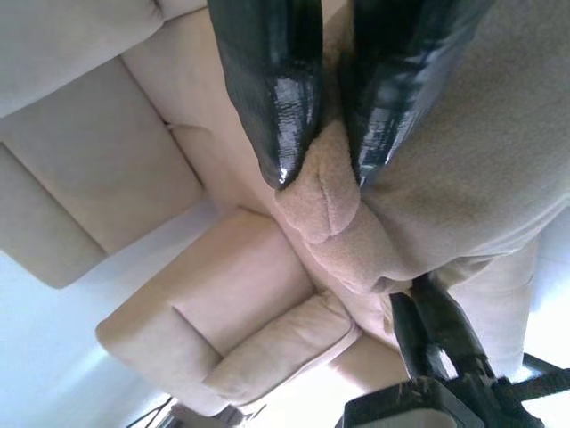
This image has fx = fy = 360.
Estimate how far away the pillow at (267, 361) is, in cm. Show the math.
Actual span: about 46.5 cm
Endpoints: (217, 393), (345, 313)
Apparent span = sqrt((345 - 217)^2 + (393 - 313)^2) = 151 px
Distance from the camera = focal length * actual span / apparent span = 360 * 46.5 / 151 = 110.9 cm
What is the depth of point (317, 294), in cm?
118.9
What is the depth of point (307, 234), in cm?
8.9
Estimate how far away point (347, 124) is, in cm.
7.0
